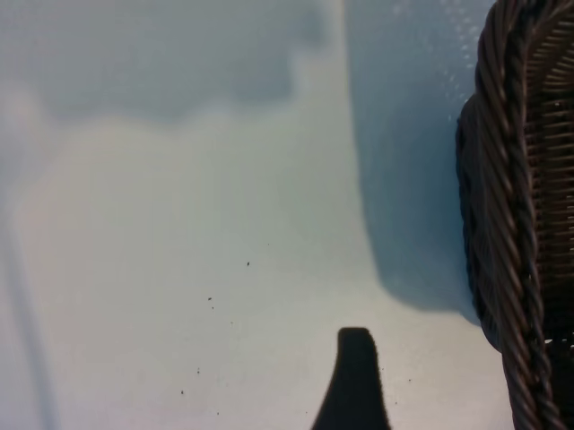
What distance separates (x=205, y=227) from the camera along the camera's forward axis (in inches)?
10.85

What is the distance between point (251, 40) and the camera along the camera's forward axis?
27.5cm

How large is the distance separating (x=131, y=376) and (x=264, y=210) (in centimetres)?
12.5

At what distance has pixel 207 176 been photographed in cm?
27.4

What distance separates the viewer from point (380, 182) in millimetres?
289

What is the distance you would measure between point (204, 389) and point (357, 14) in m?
0.245

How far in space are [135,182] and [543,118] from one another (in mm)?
240

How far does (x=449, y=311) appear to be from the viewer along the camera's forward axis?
0.300 meters

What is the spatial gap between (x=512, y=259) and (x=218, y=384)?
0.184m

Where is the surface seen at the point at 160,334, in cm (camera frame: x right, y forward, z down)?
(-7.8, 27.5, 7.8)

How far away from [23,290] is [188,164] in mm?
116

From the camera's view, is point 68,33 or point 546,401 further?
point 68,33

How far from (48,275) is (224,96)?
0.470ft

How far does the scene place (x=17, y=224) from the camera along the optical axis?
0.857 ft

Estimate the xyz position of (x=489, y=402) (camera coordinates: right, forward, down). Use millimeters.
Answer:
(129, 306, 131)

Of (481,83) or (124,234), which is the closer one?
(481,83)

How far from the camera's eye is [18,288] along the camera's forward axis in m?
0.263

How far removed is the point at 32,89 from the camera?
0.259 m

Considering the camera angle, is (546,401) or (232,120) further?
(232,120)

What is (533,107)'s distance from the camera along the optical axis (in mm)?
269

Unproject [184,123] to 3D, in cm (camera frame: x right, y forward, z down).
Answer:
(-6.3, 27.1, -4.7)
